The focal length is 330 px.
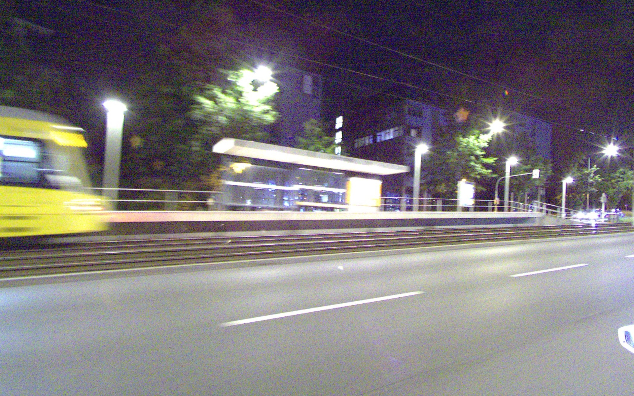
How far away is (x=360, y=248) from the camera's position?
8.81 m

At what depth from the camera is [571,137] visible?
57.7 meters

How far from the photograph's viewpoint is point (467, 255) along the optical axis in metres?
8.63

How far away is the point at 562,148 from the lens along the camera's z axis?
58164 millimetres

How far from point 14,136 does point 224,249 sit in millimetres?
6020

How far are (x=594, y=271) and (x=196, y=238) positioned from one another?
12.0 meters

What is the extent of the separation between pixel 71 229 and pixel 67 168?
9.59 feet

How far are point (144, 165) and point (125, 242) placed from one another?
2015 cm

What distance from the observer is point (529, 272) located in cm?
676

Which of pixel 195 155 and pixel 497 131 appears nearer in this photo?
pixel 195 155

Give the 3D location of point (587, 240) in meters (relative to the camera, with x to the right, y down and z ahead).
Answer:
(10.31, 1.48, 12.50)

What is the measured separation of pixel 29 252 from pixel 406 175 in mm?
51951

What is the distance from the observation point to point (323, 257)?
7.96m

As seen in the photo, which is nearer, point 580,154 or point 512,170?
point 512,170

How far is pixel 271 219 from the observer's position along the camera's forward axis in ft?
50.9

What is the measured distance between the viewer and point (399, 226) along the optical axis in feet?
63.9

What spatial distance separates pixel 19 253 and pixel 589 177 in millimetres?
71231

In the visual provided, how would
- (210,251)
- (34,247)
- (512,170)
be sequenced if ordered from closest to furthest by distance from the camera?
(210,251) < (34,247) < (512,170)

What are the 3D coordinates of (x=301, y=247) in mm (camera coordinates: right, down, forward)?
(-489, 1274, 9073)

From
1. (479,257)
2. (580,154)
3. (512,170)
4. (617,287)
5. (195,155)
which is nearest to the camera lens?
(617,287)

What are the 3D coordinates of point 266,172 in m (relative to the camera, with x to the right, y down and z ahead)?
(-8.03, -4.09, 49.81)

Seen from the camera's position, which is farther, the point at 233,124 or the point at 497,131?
the point at 497,131

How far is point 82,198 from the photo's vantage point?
30.2 feet
